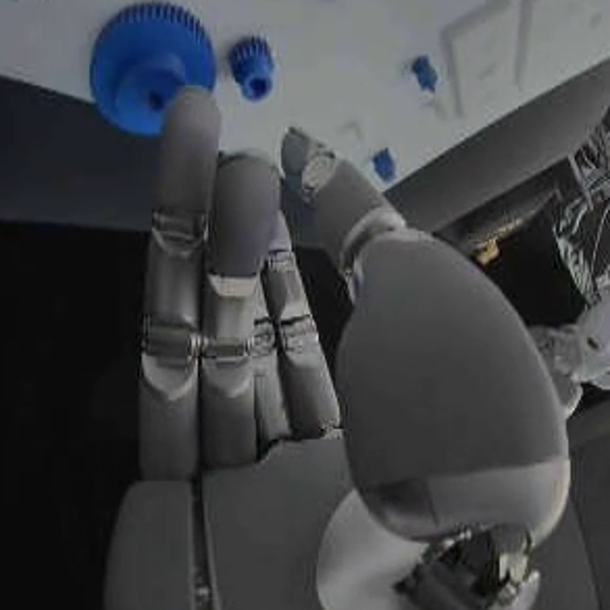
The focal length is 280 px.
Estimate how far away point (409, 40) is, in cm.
15.3
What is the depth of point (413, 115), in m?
0.23
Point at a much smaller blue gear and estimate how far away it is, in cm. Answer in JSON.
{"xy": [250, 63], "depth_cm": 11.2}
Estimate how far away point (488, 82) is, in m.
0.21
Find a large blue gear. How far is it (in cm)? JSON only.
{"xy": [150, 67], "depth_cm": 8.9}
